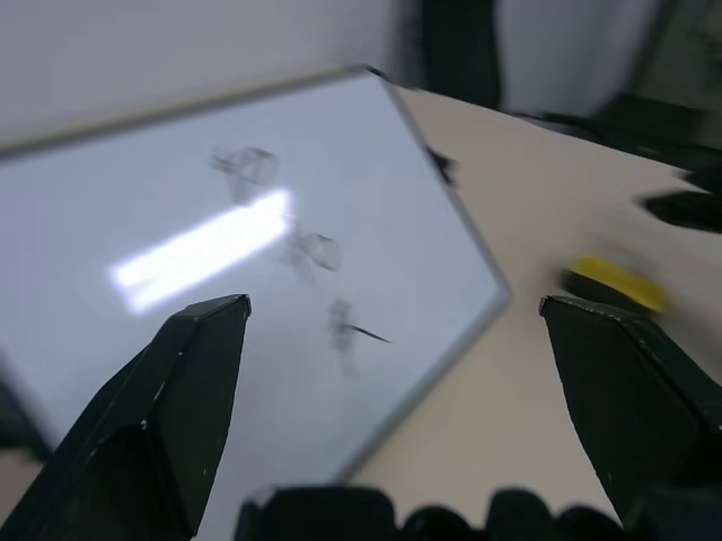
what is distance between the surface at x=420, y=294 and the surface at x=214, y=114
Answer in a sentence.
My estimate is 16.1cm.
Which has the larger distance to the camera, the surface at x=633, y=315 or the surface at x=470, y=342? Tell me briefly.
The surface at x=470, y=342, I'd say.
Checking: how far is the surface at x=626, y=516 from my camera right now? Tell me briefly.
About 7.3cm.
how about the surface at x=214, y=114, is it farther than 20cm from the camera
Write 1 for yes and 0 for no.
1
